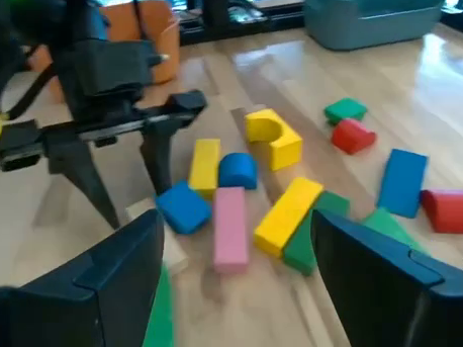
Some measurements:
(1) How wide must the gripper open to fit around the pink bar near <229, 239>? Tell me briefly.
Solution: Close to 1.0 inches.
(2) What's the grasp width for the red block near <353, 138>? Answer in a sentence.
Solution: It measures about 1.4 inches.
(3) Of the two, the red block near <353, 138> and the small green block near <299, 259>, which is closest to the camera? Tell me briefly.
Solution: Going with the small green block.
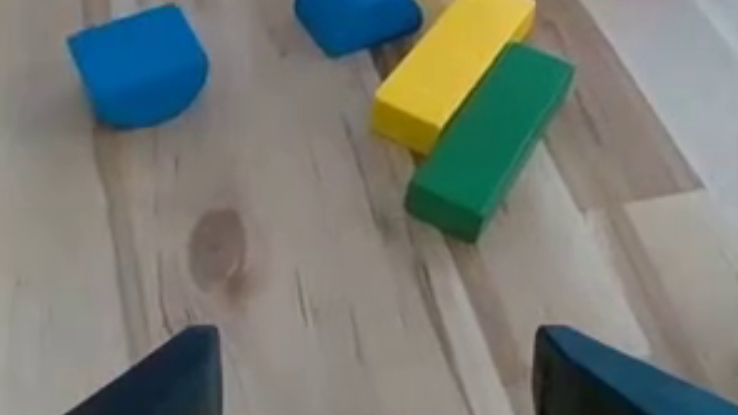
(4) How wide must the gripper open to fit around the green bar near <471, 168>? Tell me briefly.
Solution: Close to 1.0 inches.
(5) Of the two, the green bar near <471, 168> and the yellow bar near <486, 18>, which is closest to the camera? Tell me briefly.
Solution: Going with the green bar.
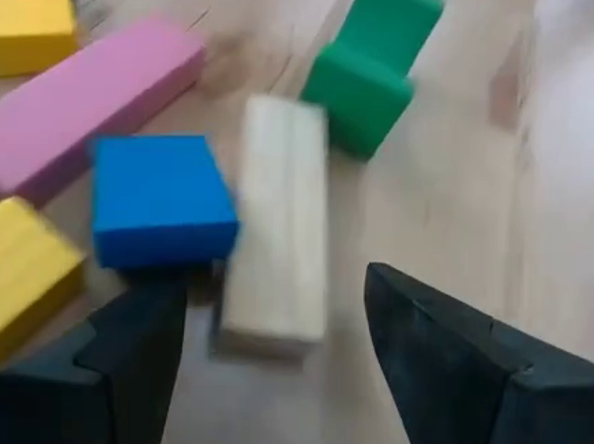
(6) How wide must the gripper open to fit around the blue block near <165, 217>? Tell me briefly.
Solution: Close to 1.2 inches.
